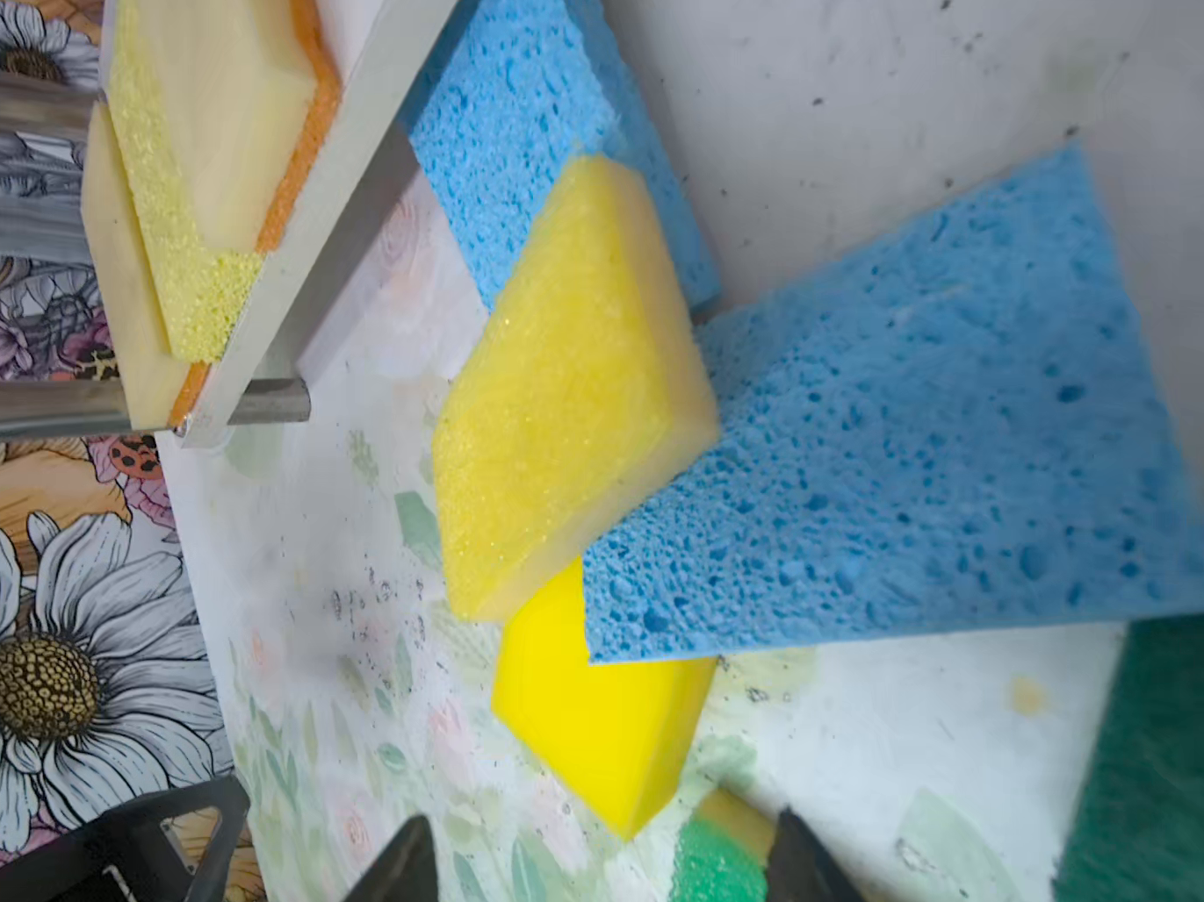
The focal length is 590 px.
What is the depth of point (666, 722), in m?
0.168
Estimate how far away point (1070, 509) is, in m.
0.097
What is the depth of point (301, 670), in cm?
43.3
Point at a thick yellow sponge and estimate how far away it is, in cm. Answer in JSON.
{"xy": [579, 415], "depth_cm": 13.1}
